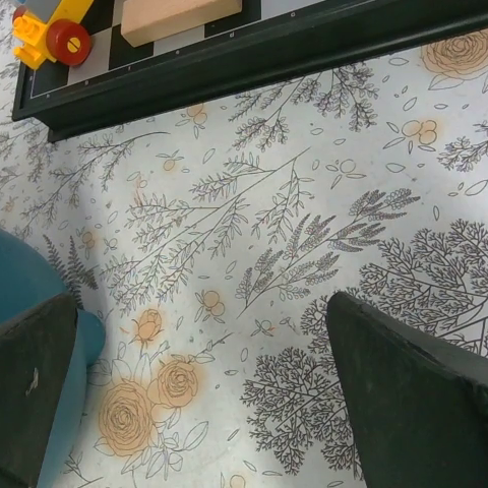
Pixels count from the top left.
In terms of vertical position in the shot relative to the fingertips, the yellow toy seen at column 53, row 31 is further up.
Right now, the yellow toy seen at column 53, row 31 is 0.232 metres from the gripper tips.
